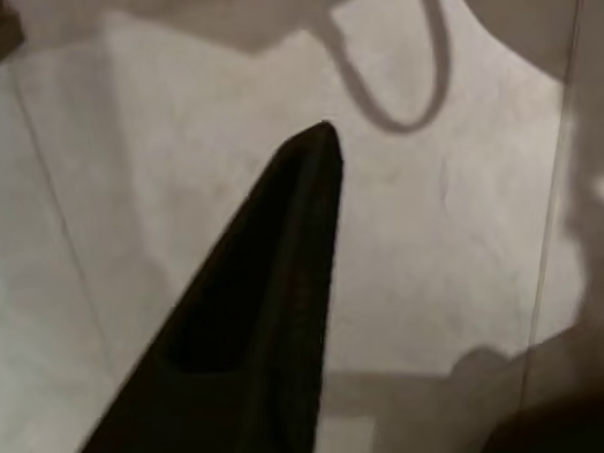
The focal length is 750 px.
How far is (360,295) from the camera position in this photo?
543mm

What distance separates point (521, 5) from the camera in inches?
15.63

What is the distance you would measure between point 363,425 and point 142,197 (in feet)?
0.82

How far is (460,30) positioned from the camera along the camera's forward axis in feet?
1.35

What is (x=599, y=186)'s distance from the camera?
0.46 meters

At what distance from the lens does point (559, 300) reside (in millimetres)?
516

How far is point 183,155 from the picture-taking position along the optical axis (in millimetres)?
496

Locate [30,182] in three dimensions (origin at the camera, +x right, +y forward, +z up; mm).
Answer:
(-167, 527, 29)

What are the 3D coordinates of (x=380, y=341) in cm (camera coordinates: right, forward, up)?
(5.8, 56.4, -8.4)

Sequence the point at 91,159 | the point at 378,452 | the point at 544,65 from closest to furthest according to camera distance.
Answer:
the point at 544,65 < the point at 91,159 < the point at 378,452

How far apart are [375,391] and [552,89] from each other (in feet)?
0.92

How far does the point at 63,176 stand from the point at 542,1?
31.6 centimetres

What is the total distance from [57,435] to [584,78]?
506mm

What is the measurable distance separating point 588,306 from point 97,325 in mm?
352

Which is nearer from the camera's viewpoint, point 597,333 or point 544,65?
point 544,65

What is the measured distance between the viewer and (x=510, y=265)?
50.8 cm

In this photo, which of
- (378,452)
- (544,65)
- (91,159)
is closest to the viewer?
(544,65)

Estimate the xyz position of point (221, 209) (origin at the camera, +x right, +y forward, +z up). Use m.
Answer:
(-0.049, 0.515, 0.012)

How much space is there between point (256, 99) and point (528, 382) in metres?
0.30

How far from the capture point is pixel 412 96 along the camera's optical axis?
1.458 ft

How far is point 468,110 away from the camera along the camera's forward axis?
444 mm

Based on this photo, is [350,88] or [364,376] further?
[364,376]
